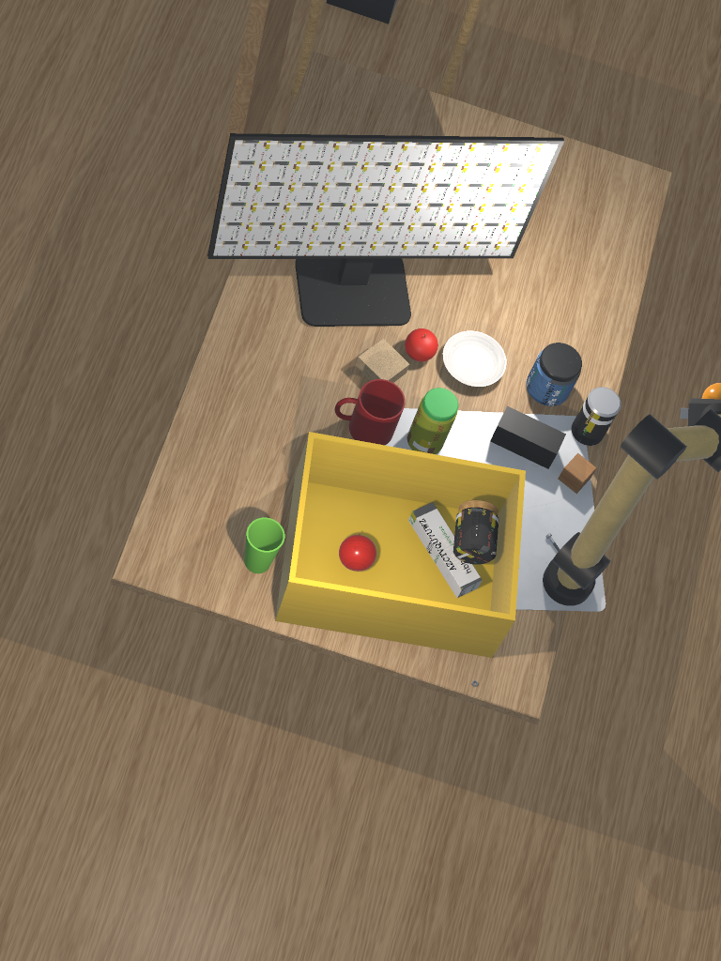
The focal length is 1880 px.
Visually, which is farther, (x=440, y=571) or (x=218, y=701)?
(x=218, y=701)

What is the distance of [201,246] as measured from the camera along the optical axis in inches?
179.93

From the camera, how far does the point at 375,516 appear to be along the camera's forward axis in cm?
349.6

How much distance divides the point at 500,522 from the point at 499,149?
2.246 ft

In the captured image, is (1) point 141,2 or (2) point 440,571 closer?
(2) point 440,571

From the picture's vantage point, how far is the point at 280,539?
10.963 feet

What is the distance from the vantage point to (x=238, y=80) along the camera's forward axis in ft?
13.713

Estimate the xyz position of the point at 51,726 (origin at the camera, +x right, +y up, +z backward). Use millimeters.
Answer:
(-649, -517, -3939)

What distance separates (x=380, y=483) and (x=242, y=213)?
21.97 inches

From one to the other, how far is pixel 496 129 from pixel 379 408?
764 millimetres

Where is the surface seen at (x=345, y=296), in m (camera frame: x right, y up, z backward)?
(-0.029, 0.364, -3.707)

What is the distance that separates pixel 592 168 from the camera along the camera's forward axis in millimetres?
3982

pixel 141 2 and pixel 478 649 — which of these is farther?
pixel 141 2

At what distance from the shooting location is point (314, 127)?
3.901 meters

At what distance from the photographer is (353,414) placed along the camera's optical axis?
353.6 cm

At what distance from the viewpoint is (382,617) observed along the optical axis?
130.15 inches

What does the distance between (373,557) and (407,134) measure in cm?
102.2
